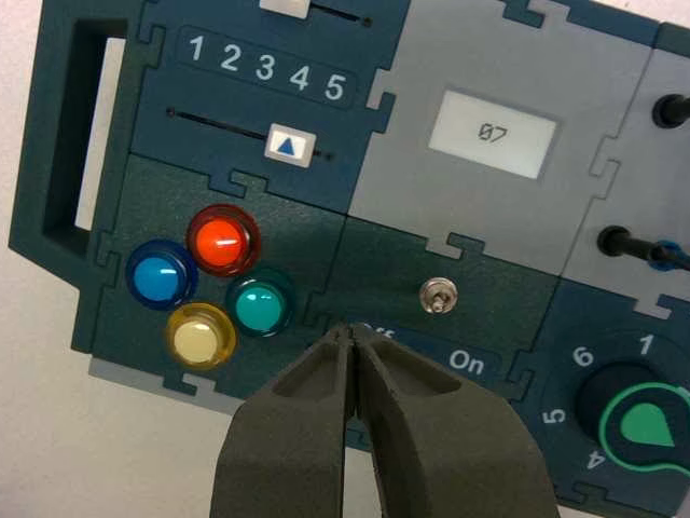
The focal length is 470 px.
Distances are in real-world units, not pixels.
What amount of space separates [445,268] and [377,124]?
0.070 metres

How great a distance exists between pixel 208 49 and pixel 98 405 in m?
0.261

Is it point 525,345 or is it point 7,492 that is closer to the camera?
point 525,345

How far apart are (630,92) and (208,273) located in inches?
7.69

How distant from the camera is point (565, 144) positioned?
20.2 cm

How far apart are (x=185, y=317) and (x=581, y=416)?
18.9 cm

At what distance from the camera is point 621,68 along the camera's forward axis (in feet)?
0.644

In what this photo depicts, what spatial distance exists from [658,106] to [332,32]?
138 millimetres

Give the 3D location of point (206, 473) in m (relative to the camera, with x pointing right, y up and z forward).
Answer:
(-0.102, -0.158, 0.336)

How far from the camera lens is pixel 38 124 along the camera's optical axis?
0.696 feet

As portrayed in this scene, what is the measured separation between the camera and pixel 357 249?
0.689ft

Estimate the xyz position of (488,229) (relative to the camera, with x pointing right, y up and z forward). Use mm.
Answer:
(63, 13, 209)

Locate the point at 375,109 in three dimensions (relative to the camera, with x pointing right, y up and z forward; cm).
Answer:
(1.3, 6.3, 19.8)

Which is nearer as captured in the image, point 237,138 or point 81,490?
point 237,138

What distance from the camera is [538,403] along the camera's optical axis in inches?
8.94

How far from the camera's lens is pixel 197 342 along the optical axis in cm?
20.8

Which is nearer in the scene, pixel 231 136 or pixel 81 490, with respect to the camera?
pixel 231 136

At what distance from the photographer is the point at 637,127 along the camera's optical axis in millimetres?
202

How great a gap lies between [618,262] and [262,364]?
169 millimetres

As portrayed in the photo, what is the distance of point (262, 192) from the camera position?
0.204 metres

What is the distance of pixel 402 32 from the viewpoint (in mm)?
191
